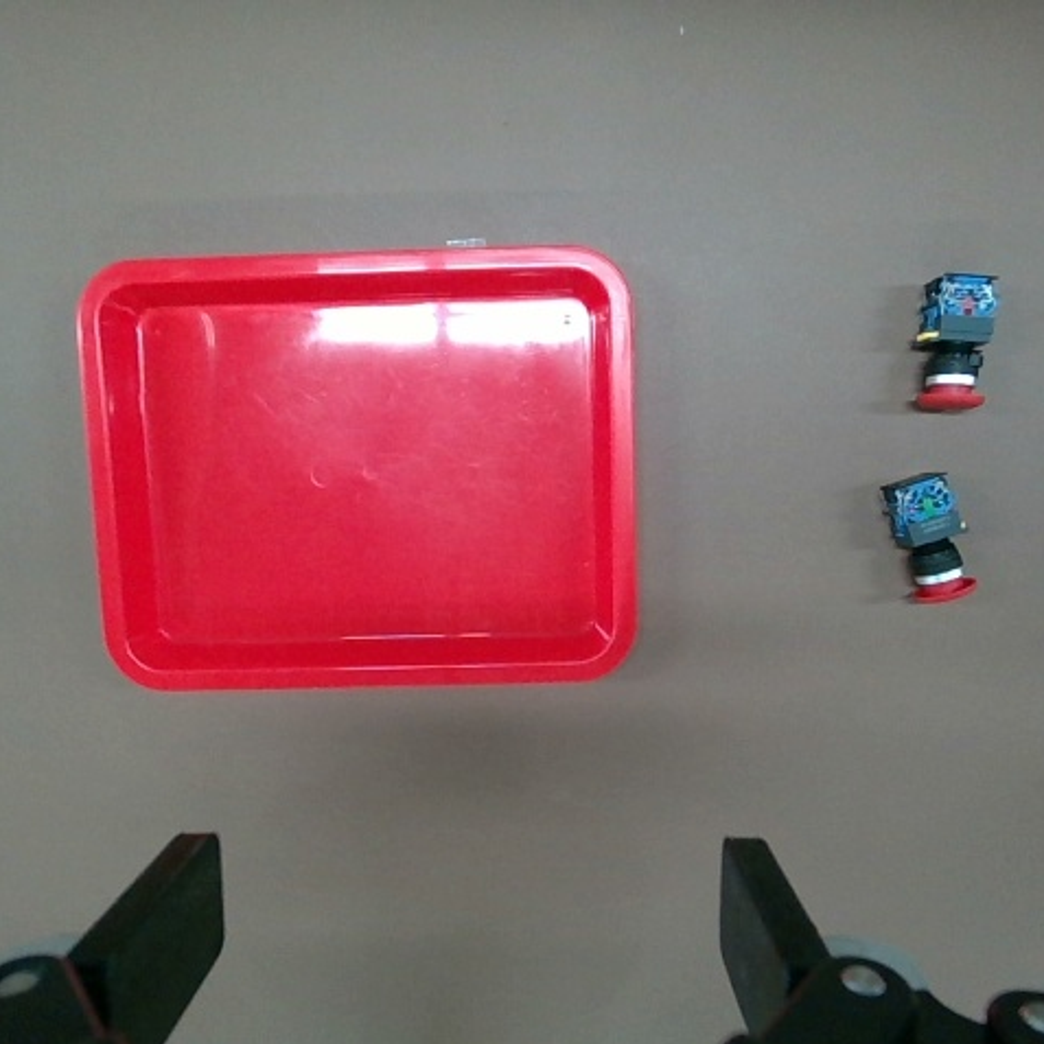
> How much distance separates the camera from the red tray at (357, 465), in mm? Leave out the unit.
542
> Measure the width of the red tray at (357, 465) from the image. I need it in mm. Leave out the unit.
333
